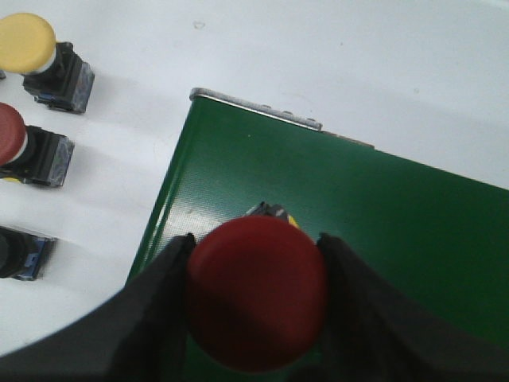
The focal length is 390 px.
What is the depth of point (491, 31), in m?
0.323
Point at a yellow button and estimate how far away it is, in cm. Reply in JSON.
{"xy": [27, 36], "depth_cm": 22.4}
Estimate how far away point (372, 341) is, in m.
0.070
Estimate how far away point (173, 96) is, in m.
0.300
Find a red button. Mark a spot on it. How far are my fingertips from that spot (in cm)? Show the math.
Where the fingertips would meet: pixel (253, 286), depth: about 11.6 cm
Red button: pixel (257, 282), depth: about 10.0 cm
Forward = object depth - fingertip depth = 10.0 - 11.6 = -1.6 cm
Right of the fingertips: about 0.1 cm
Down from the fingertips: about -0.6 cm
Distance = sqrt(forward^2 + right^2 + down^2) = sqrt((-1.6)^2 + 0.1^2 + (-0.6)^2) = 1.7 cm
